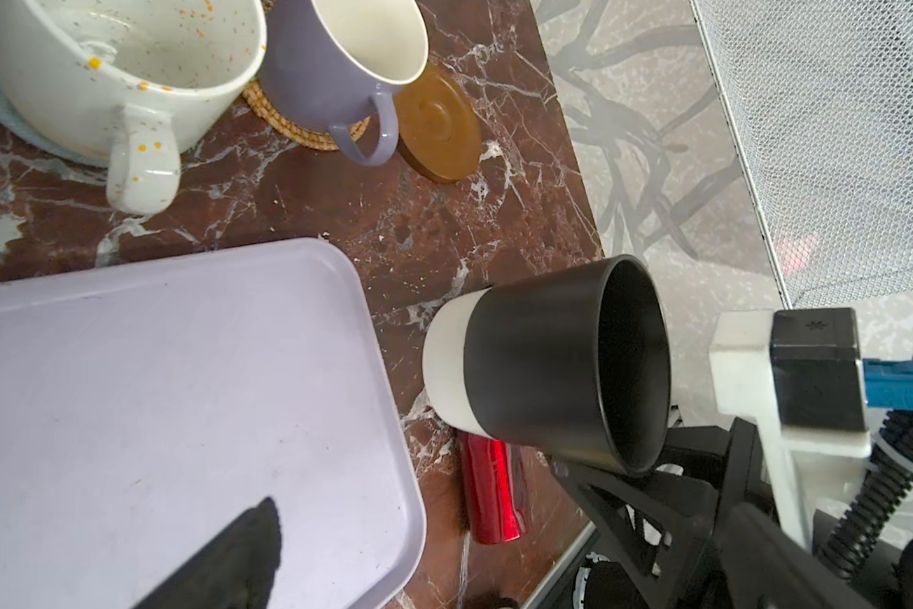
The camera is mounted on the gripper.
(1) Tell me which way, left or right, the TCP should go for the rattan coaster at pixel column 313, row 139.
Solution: Left
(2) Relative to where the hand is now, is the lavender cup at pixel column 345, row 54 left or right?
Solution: Left
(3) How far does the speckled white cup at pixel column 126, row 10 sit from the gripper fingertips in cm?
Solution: ~31.2 cm
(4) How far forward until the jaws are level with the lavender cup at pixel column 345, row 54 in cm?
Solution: ~23.2 cm
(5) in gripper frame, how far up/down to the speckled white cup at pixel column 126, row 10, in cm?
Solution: 8.8 cm up
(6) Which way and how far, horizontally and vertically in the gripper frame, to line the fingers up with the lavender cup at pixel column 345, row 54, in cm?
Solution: 8.5 cm left, 6.7 cm up
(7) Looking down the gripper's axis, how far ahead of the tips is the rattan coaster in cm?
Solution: ~28.5 cm
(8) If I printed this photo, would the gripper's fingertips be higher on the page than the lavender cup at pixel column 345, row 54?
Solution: No
